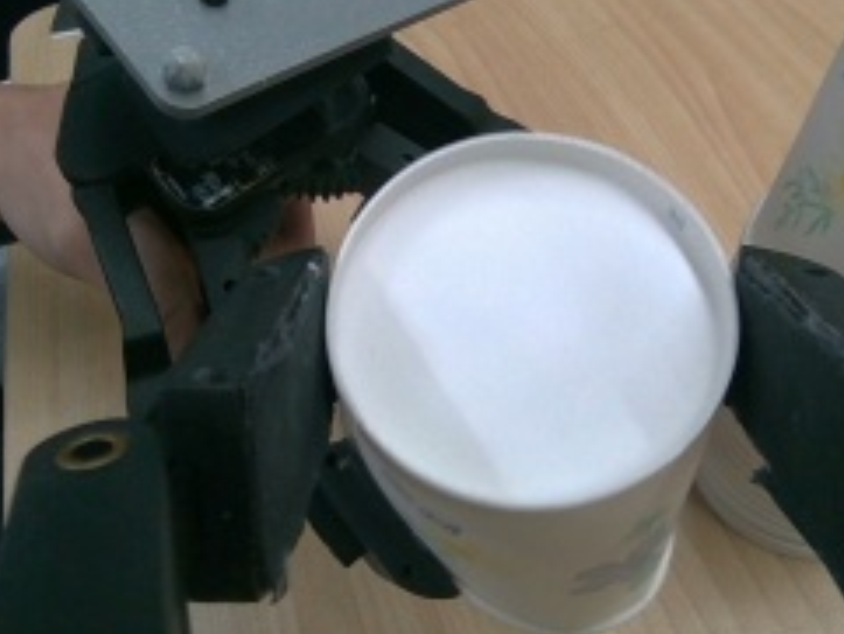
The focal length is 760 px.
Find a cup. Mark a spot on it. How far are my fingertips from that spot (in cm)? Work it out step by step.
Where the fingertips would meet: at (524, 302), depth ≈ 11.2 cm
Cup: at (534, 320), depth ≈ 9.1 cm
Ahead = object depth - fingertip depth = 9.1 - 11.2 = -2.1 cm
Right of the fingertips ≈ -0.1 cm
Down from the fingertips ≈ 0.1 cm
Total distance = √(ahead² + right² + down²) = √((-2.1)² + (-0.1)² + 0.1²) = 2.1 cm
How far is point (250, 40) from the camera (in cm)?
12.5
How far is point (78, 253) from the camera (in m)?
0.19
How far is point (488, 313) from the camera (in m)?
0.09
